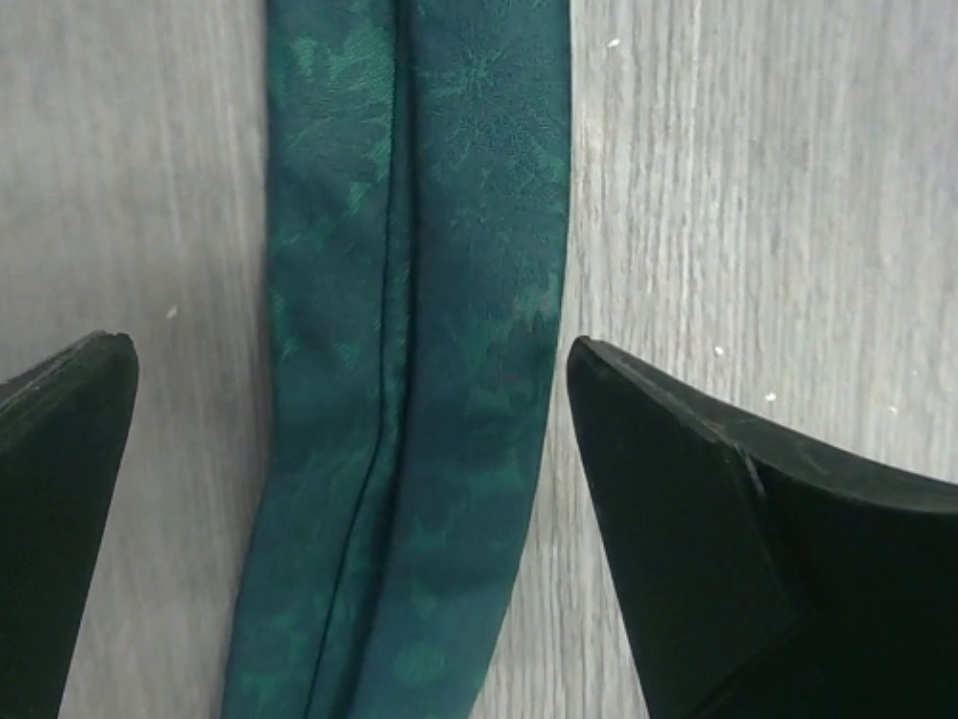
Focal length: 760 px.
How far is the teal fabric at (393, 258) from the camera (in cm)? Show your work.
True size ≈ 6.2 cm
Opposite edges: (268, 253), (563, 266)
Size in pixels = √((563 - 268)² + (266 - 253)²) = 295 px
Distance from the camera = focal length × true size / size in pixels = 760 × 6.2 / 295 = 16.0 cm
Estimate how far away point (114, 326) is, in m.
0.160
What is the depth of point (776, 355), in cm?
17.6
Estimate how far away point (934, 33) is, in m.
0.165
